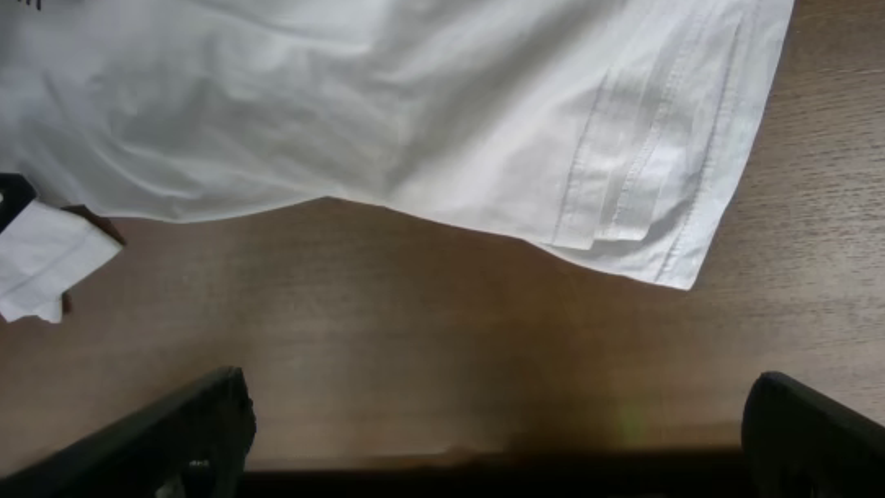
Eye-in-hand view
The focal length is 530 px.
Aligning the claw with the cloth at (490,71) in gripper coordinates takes 0.2in left and 0.9in up.
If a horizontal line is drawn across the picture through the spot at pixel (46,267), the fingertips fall below it.
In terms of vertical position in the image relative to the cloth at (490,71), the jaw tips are further down.
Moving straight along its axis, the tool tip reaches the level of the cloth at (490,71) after 7.3in.
